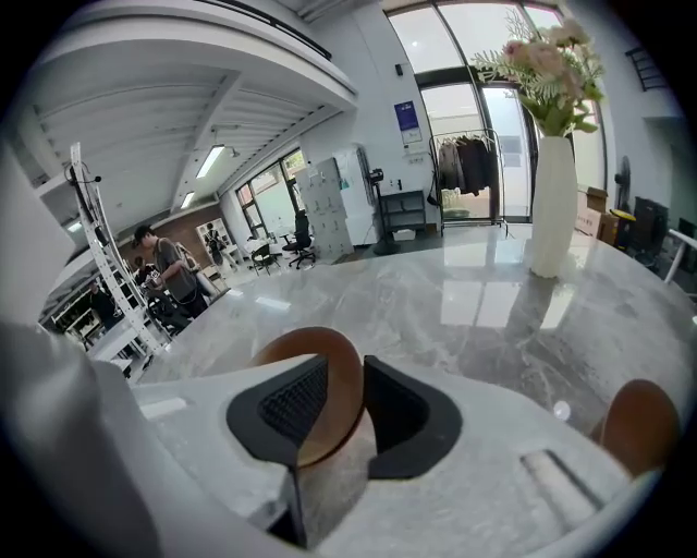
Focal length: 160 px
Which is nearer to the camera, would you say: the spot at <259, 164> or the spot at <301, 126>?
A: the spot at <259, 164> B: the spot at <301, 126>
B
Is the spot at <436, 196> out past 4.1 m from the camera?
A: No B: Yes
A
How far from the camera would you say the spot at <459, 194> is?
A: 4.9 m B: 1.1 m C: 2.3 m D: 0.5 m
C
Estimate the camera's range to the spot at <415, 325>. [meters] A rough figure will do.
0.2 m
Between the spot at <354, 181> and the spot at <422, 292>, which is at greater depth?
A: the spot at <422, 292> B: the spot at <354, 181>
B
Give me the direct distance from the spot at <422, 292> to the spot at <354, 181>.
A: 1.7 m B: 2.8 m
B
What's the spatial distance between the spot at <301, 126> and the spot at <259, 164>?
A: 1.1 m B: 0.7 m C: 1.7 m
C
